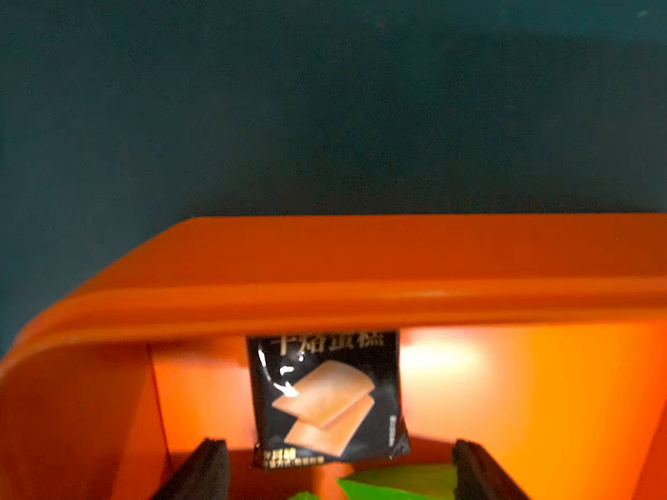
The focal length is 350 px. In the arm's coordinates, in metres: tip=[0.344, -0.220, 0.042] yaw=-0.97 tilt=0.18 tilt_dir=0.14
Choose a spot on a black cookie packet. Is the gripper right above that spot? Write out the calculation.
Black cookie packet: at (328, 400)
Spot straight below the gripper: (341, 444)
Gap right in the picture ≈ -0.004 m
Gap up in the picture ≈ 0.014 m
Picture right, in the arm's axes = (cos(yaw), sin(yaw)) = (cos(-0.97), sin(-0.97)) = (0.565, -0.825)
Picture up, in the arm's axes = (-sin(yaw), cos(yaw)) = (0.825, 0.565)
Move = gap right · picture right + gap up · picture up = -0.004 · (0.565, -0.825) + 0.014 · (0.825, 0.565) = (0.009, 0.011) m
Target = tip + move = (0.344, -0.220) + (0.009, 0.011) = (0.353, -0.209) m
Distance to move = √(0.009² + 0.011²) = 0.014 m
Lined up (within 0.02 m)? 0.014 < 0.02, so yes
